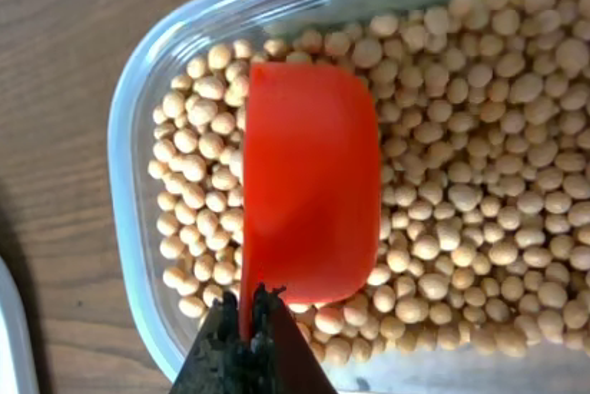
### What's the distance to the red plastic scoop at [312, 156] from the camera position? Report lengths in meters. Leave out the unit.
0.108

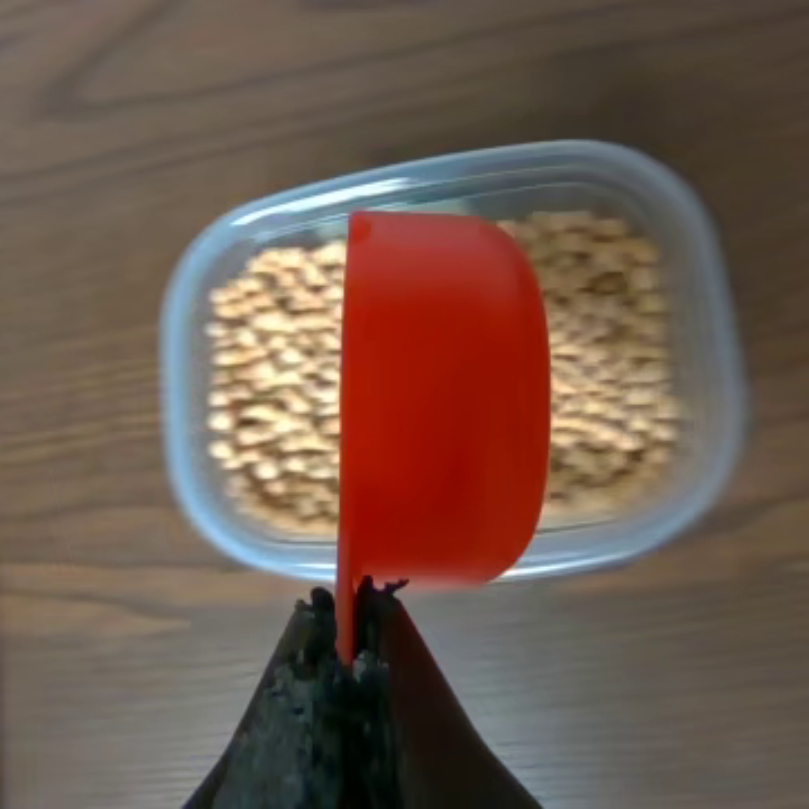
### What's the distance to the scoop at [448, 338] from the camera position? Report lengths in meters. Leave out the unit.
0.095

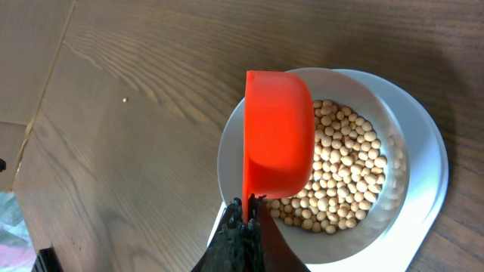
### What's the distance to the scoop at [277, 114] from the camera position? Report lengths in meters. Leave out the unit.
0.096

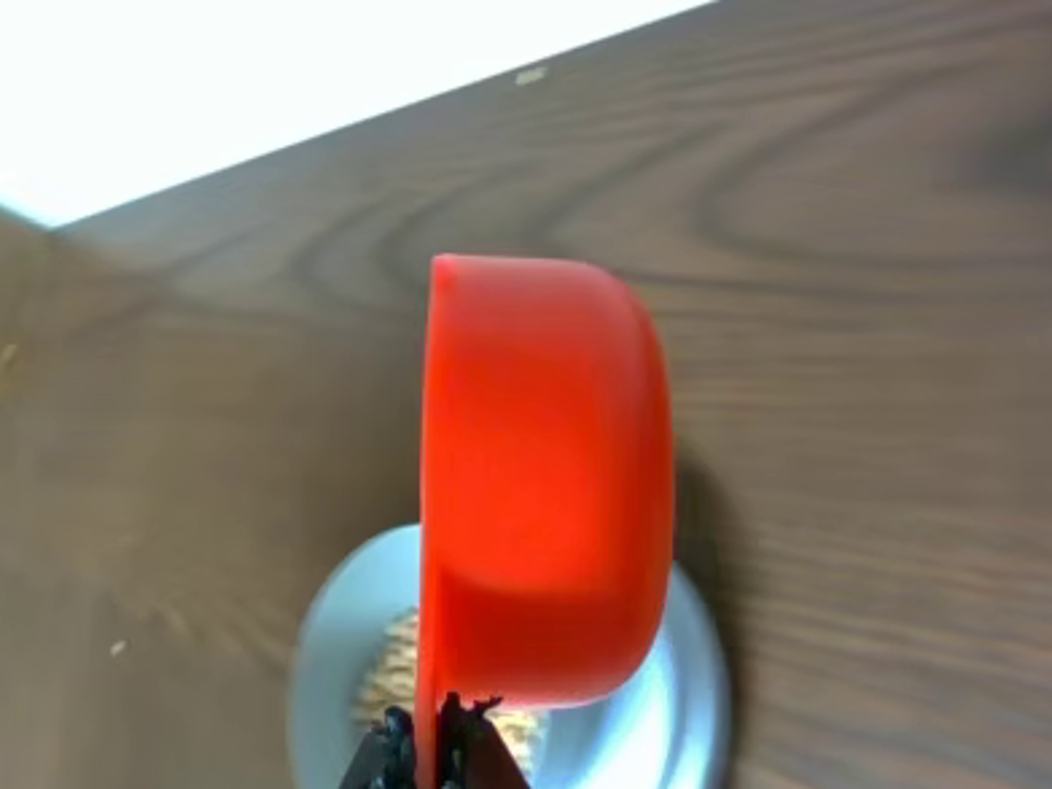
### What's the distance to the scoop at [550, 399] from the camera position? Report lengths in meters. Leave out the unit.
0.096

